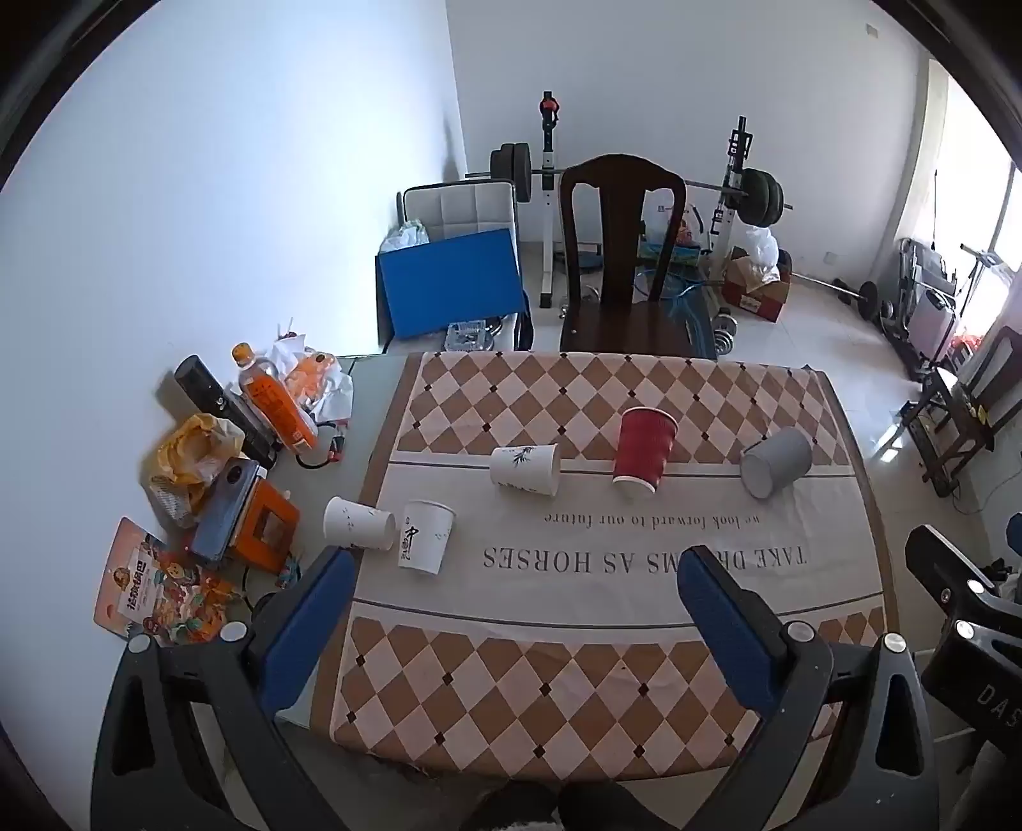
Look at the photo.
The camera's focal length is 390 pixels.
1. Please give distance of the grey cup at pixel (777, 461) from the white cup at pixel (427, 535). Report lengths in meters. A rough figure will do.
0.50 m
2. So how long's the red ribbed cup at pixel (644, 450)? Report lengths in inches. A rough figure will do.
5 in
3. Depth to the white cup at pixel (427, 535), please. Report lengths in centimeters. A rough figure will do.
48 cm
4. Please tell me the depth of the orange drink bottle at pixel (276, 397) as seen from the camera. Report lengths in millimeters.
530 mm
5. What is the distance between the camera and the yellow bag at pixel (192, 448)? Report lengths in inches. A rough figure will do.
17 in
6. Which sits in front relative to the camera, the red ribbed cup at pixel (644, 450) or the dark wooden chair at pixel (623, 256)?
the red ribbed cup
